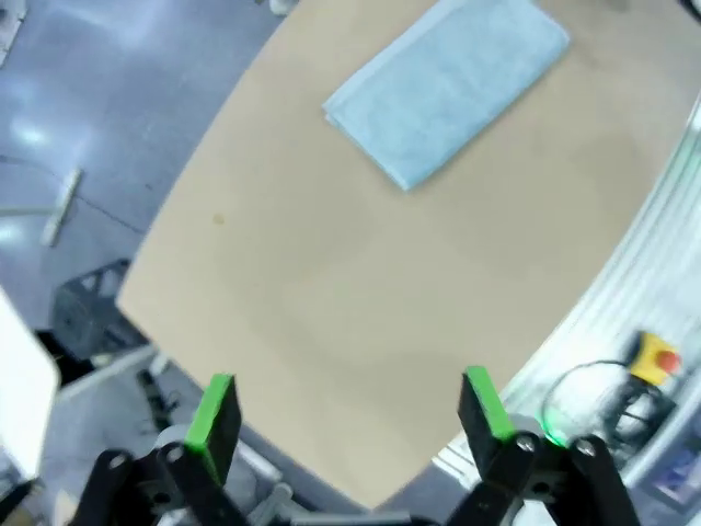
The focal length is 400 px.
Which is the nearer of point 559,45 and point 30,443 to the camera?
point 559,45

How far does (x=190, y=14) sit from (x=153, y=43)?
224mm

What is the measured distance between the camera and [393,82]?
0.508 m

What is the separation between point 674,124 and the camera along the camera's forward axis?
43.0 centimetres

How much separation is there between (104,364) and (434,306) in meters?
1.648

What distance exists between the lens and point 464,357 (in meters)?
0.540

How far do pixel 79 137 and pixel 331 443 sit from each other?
198.6 centimetres

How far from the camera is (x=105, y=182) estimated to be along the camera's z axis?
1.641m

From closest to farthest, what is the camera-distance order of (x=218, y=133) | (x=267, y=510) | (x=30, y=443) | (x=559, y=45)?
(x=559, y=45), (x=218, y=133), (x=30, y=443), (x=267, y=510)

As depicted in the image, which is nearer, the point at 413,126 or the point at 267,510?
the point at 413,126

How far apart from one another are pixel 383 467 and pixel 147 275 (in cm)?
51.0

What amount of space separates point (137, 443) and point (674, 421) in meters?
2.321

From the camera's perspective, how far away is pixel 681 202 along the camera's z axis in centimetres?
55.8

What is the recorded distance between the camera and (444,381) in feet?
1.806

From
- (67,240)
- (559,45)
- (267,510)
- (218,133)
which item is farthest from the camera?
(67,240)

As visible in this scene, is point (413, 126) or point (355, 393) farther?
point (355, 393)

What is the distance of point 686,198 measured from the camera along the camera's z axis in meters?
0.555

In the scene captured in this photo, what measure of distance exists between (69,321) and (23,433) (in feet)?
1.920

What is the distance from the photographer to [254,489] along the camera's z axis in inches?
66.64

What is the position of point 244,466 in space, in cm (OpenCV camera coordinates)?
(-49.7, 93.0, 167.9)

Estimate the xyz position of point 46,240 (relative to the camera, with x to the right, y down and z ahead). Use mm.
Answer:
(-1661, -159, 1724)

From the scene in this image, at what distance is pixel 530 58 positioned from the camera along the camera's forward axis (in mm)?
466

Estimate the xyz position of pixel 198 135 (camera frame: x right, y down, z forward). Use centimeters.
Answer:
(-62.8, -55.8, 150.9)
